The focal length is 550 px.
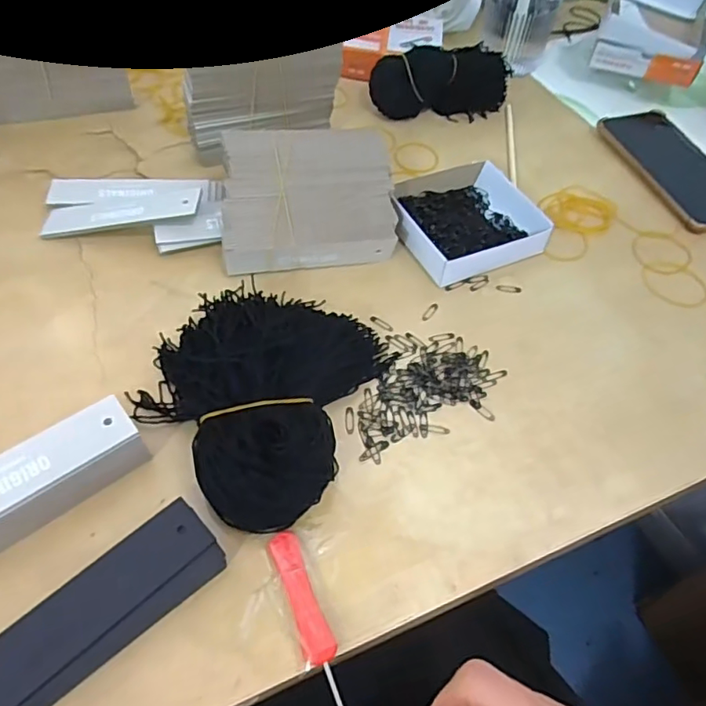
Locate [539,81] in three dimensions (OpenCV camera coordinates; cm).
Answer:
(21.8, -31.7, 64.8)

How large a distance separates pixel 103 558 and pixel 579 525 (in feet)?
0.840

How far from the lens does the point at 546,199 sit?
1.694ft

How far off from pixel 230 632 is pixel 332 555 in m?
0.062

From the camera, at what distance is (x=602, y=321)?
423 millimetres

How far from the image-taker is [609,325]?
1.380ft

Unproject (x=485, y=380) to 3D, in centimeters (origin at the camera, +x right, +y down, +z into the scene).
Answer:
(9.0, 1.9, 37.5)

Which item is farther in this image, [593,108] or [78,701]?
[593,108]

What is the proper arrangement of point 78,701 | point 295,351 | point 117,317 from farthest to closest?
point 117,317, point 295,351, point 78,701

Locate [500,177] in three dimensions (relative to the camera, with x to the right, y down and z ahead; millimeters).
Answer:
(128, -152, 481)

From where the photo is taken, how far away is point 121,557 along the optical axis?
275 millimetres

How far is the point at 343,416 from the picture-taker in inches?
13.87

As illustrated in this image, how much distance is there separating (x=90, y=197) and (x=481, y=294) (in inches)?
12.71

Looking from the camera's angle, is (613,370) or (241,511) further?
(613,370)

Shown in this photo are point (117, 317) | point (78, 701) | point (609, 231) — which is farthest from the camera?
point (609, 231)

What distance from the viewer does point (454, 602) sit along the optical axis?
0.289 metres

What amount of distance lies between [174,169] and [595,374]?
0.397 meters

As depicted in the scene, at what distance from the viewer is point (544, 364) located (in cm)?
38.9

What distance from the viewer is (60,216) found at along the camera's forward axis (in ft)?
1.421

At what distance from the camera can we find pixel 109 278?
1.346 feet

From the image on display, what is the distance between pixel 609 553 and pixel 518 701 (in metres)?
0.955

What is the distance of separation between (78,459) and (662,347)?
397 millimetres
